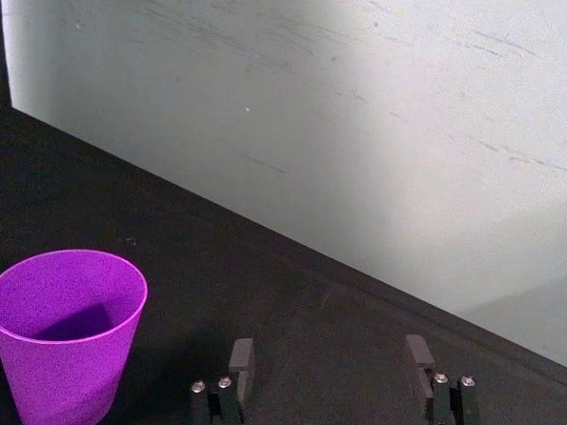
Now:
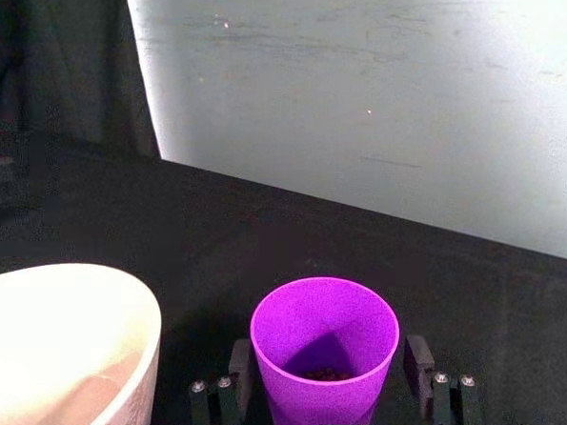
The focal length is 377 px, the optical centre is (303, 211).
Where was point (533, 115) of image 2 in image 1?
[381, 149]
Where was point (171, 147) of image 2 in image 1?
[26, 94]
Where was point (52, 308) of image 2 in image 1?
out of view
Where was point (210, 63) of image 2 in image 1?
[91, 12]
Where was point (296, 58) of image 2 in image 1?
[186, 37]
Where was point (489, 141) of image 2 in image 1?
[344, 162]
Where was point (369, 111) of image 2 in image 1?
[247, 109]
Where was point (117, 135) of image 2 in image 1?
out of view
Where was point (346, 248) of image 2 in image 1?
[173, 232]
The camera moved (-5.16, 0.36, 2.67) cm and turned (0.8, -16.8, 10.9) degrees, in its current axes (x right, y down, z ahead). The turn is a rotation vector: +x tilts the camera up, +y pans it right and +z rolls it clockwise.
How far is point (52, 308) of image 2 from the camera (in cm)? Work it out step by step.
Match in image 1: out of view, so can't triangulate
Depth ~ 20.8 cm
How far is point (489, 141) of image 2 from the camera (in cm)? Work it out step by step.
Match in image 1: (344, 162)
Lens distortion: small
Without the rotation = (344, 162) rotated by (-0.8, 16.8, -10.9) degrees = (451, 145)
Parallax in x = 451 - 489 = -38 px
Pixels from centre = 451 - 303 = 148 px
Depth = (focal length * move right - pixels from centre * move ahead) / parallax = (377 * (-5.16) - 148 * 2.67) / (-38) = (-1945.32 - 395.16) / (-38) = -2340.48 / (-38) = 61.6 cm
